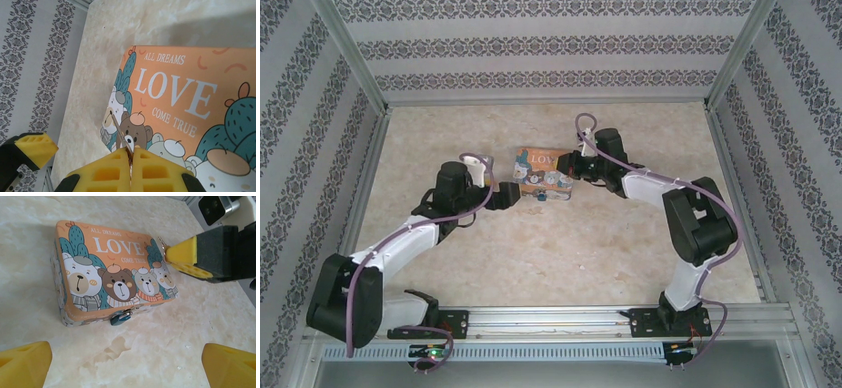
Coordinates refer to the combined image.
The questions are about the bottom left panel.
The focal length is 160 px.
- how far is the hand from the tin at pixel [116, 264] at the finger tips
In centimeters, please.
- Around 14.4 cm, I'd say.
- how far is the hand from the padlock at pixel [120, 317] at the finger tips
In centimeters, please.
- Around 13.9 cm, I'd say.
